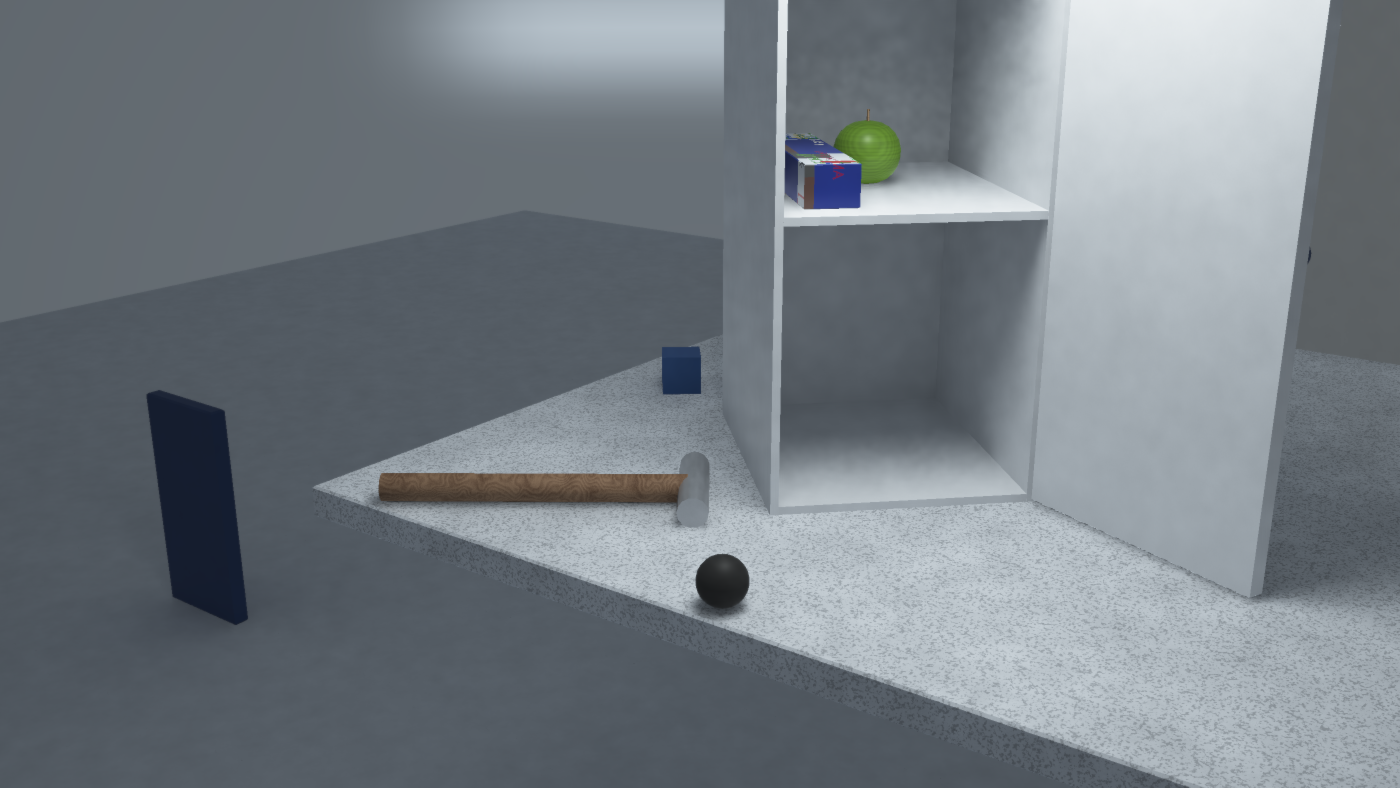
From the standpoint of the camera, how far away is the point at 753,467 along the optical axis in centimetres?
125.3

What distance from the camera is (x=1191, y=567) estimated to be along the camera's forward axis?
1065 mm

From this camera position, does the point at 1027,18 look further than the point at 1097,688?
Yes

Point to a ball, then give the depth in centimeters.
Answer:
(722, 581), 99.1 centimeters

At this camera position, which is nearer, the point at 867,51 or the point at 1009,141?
the point at 1009,141

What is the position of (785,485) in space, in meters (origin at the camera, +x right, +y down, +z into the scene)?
(0.076, 0.081, 1.224)

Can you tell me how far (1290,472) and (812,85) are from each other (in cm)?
57.6

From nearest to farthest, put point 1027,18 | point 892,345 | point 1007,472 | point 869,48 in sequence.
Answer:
point 1027,18 → point 1007,472 → point 869,48 → point 892,345

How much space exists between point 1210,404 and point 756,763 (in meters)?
1.593

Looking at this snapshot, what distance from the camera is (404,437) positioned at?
13.375 ft

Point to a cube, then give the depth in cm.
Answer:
(681, 370), 148.8 cm

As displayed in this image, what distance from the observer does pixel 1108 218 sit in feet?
3.541

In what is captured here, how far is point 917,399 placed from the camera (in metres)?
1.455

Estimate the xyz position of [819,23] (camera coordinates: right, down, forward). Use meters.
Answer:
(0.114, -0.355, 1.325)

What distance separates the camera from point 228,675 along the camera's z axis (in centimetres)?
275.0

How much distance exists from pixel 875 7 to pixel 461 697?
1763 mm

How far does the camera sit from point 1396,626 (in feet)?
3.235

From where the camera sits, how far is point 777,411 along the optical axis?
1.150 meters

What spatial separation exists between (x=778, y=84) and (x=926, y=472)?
0.390 m
